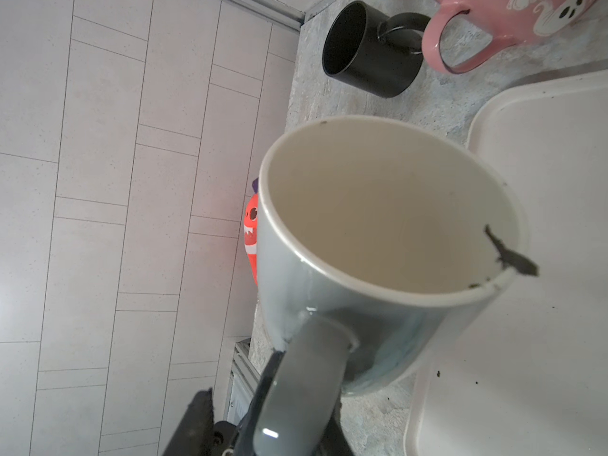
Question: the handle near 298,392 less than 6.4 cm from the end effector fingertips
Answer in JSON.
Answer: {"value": true}

